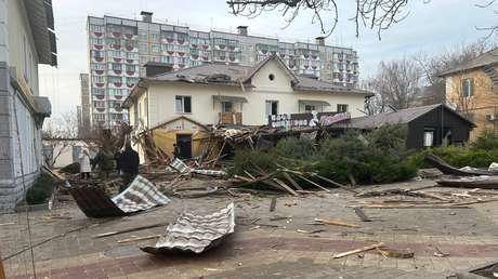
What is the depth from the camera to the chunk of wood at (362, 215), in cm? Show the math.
Edge pixels: (355, 207), (368, 221)
Physical span parallel to the image plane ≈ 40.0 cm
Apparent span = √((368 − 355)² + (221 − 207)²) = 19 px
Focal length ≈ 460 px
Distance = focal length × physical span ÷ apparent span = 460 × 40.0 ÷ 19 = 968.4 cm
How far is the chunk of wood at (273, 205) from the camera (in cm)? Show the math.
Edge pixels: (275, 197), (271, 212)
Physical span parallel to the image plane ≈ 39.1 cm
Apparent span = √((275 − 271)² + (212 − 197)²) = 16 px
Distance = focal length × physical span ÷ apparent span = 460 × 39.1 ÷ 16 = 1124.1 cm
